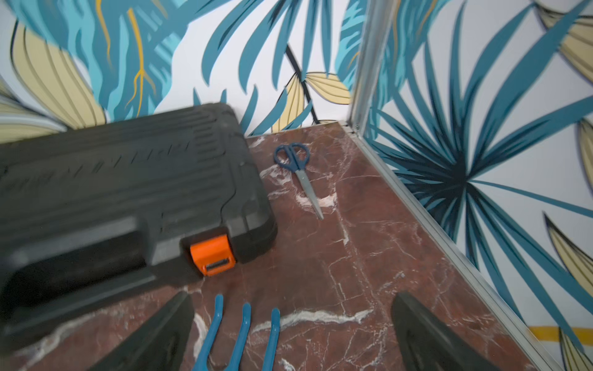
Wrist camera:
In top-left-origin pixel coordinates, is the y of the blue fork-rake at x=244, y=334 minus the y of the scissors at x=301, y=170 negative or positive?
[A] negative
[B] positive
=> B
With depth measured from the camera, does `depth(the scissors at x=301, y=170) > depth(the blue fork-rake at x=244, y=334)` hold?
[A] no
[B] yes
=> B
